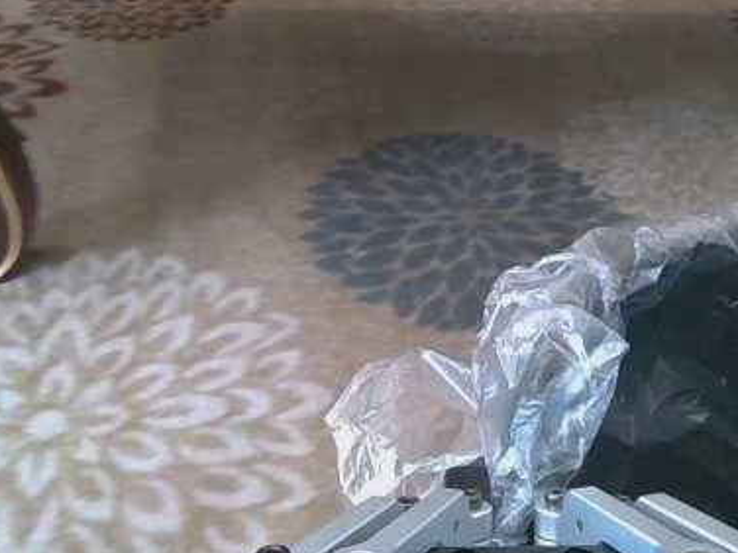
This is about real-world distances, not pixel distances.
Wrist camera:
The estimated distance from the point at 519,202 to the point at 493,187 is four centimetres.
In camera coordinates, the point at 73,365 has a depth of seventy-one centimetres.
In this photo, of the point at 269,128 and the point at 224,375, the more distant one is the point at 269,128.
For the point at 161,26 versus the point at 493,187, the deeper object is the point at 161,26.
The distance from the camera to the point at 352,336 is seventy-four centimetres.
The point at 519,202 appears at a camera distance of ninety centimetres.
